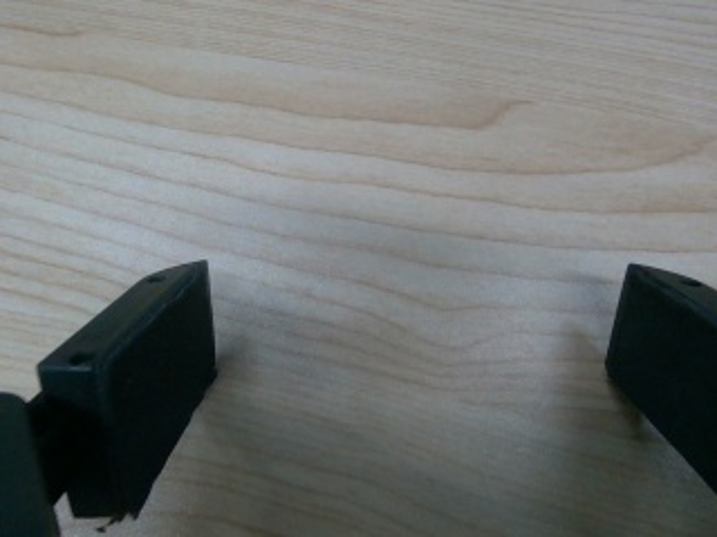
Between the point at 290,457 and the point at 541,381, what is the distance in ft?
0.171

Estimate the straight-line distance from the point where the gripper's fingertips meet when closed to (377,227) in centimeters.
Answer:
1.8

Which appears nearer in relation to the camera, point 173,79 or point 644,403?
point 644,403

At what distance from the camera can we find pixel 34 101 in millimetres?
138

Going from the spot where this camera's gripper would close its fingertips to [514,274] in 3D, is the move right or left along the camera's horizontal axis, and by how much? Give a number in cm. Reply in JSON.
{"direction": "right", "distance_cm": 2.6}

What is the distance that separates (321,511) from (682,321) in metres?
0.068

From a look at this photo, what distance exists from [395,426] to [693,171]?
0.330 feet

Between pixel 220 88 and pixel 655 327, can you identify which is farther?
pixel 220 88

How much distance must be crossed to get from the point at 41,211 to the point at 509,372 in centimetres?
11.7

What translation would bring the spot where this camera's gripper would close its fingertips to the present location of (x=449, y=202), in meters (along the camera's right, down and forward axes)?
(0.013, -0.023, 0.007)

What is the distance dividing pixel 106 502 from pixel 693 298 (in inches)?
3.44

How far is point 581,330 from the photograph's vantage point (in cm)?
10.4

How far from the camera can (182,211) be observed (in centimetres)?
11.9

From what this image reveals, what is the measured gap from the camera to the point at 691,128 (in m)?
0.130

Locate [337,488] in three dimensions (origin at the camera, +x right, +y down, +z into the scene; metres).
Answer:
(-0.004, 0.041, 0.090)

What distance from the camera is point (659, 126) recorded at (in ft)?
0.427

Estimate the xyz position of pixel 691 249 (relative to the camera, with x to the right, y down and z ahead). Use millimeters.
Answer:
(78, -4, 112)

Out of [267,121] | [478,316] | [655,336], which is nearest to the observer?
[655,336]

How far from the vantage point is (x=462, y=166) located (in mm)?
125

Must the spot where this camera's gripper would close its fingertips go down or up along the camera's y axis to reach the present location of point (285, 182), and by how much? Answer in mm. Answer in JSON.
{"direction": "up", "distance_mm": 28}

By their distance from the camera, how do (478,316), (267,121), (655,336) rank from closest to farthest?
1. (655,336)
2. (478,316)
3. (267,121)

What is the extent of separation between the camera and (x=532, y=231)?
0.115 m

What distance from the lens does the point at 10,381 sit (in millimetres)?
100

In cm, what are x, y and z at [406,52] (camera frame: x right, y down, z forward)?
(1.4, -6.5, 14.5)

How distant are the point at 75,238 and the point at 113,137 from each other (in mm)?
32

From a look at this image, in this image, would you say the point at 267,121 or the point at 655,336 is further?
the point at 267,121

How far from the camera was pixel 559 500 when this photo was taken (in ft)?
0.290
